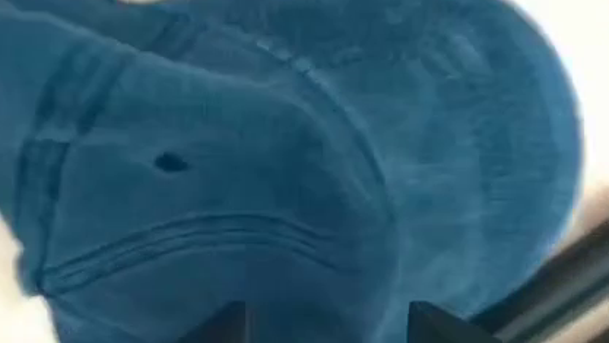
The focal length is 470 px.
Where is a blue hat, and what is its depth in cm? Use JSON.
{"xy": [262, 165], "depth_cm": 13.4}
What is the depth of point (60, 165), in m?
0.138
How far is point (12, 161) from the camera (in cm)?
13.4
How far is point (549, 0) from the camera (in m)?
0.179
